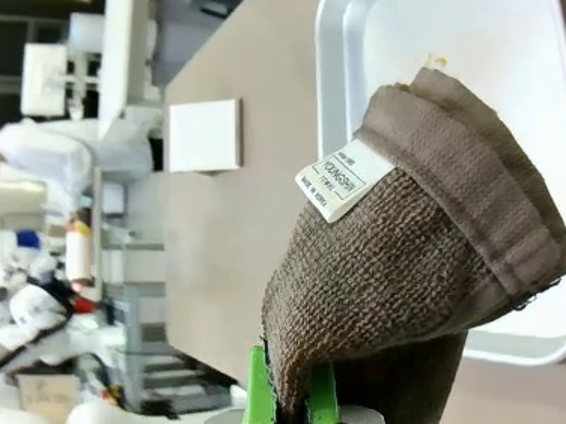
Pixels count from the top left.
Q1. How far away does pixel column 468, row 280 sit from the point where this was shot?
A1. approx. 11.9 cm

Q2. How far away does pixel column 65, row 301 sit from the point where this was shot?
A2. approx. 125.1 cm

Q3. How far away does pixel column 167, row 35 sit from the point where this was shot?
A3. approx. 363.2 cm

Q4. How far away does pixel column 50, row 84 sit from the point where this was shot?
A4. approx. 513.2 cm

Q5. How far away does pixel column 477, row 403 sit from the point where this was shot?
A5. approx. 38.8 cm

